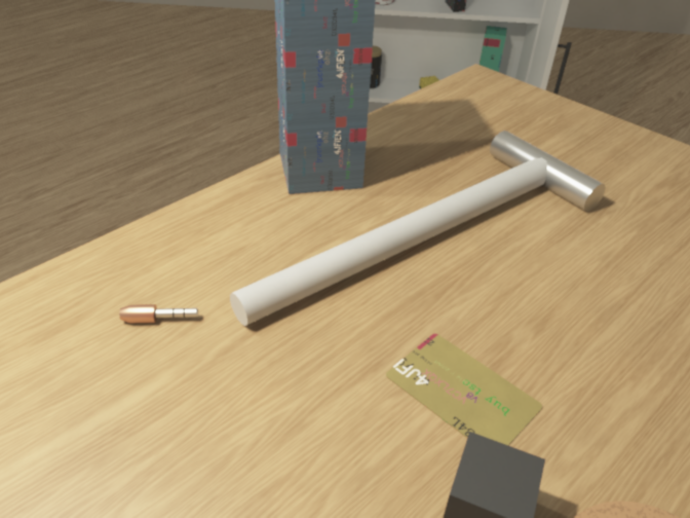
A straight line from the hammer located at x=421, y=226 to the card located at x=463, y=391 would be 0.146 meters long.
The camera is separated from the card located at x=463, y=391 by 0.407 meters.
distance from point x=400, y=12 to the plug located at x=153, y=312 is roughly 1.672 meters
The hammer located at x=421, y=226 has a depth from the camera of 0.502 meters.
